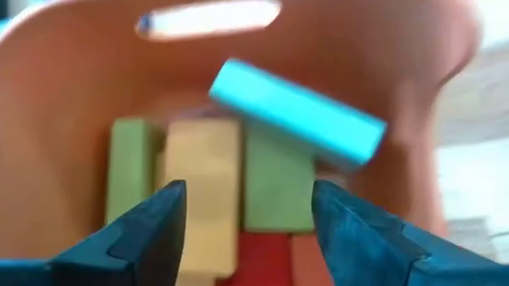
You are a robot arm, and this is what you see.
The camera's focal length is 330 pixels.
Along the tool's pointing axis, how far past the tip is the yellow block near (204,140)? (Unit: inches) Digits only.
1.3
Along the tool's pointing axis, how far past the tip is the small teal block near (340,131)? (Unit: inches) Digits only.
0.4
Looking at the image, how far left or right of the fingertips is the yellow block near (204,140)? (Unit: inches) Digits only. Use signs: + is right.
-0.7
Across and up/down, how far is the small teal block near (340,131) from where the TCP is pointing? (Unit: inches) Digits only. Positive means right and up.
(1.2, 0.8)
